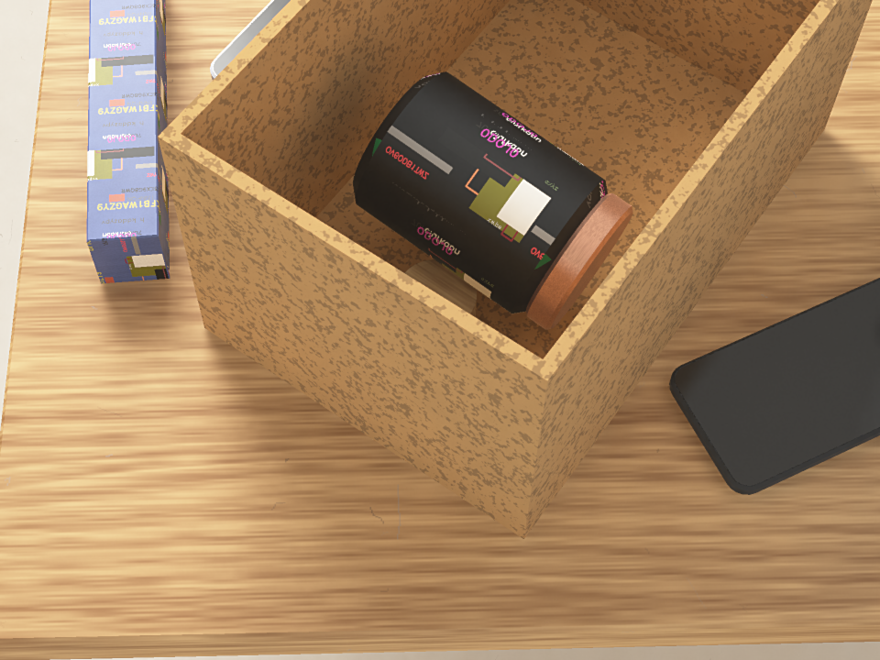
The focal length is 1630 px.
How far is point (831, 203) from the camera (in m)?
0.88
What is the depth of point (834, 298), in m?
0.85
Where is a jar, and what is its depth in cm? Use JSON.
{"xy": [489, 198], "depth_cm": 76.0}
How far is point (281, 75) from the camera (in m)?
0.75
